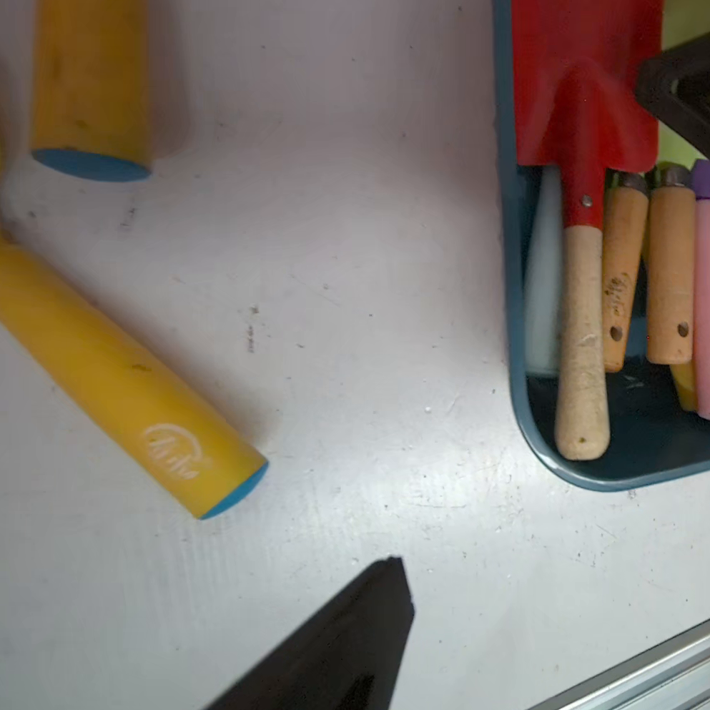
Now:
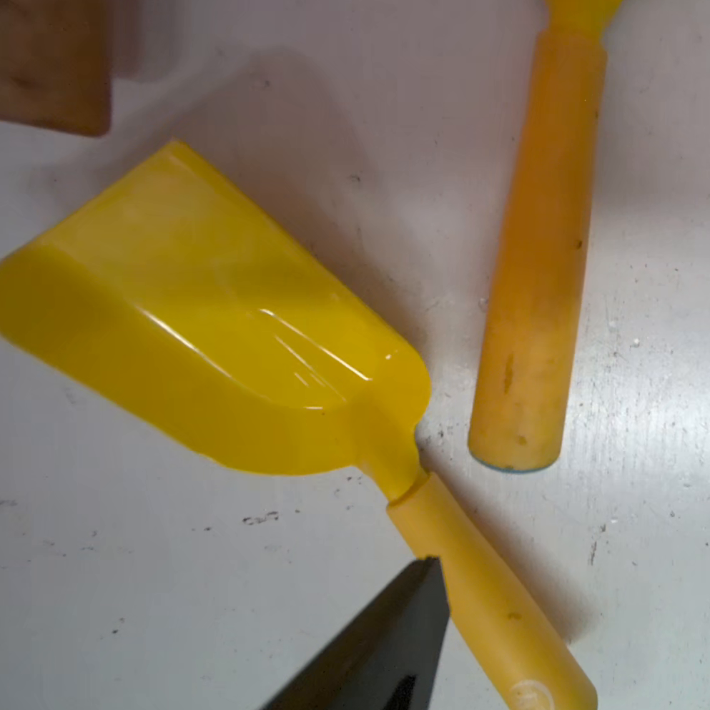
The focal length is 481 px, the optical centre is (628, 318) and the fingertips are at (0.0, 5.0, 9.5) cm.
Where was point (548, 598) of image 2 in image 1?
[207, 393]
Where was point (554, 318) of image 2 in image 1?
[100, 23]
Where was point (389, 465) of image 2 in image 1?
out of view
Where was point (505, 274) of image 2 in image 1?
out of view
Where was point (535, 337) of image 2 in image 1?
[81, 36]
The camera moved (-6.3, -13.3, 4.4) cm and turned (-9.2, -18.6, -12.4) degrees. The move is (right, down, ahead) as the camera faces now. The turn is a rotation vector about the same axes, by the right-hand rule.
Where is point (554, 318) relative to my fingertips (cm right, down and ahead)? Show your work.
Match in image 1: (100, 23)
Lens distortion: small
Corrected for the turn = (100, 23) rotated by (9.2, 18.6, 12.4) degrees = (389, -90)
Disparity in y = -90 - 318 = -408 px
Pixels from centre = -90 - 318 = -408 px
Depth = (focal length * move down - pixels from centre * move ahead) / disparity = (481 * (-13.3) - (-408) * 4.4) / (-408) = (-6397.3 - (-1795.2)) / (-408) = -4602.1 / (-408) = 11.3 cm
Right of the camera = (x - centre x) * depth / focal length = (554 - 628) * 11.3 / 481 = -1.7 cm
Down from the camera = (y - centre y) * depth / focal length = (318 - 318) * 11.3 / 481 = 0.0 cm
Offset = (right, down, depth) - fingertips = (-1.7, 0.0, 11.3) - (0.0, 5.0, 9.5) = (-1.7, -5.0, 1.8) cm
Between the fingers? no
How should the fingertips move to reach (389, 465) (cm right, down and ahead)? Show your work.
Match in image 1: out of view, so can't triangulate
Depth by eye ≈ 14.7 cm
Right of the camera ≈ -7.3 cm
Down from the camera ≈ 4.2 cm
Offset = (right, down, depth) - fingertips = (-7.3, 4.2, 14.7) - (0.0, 5.0, 9.5) = (-7.3, -0.8, 5.2) cm
Between the fingers? no
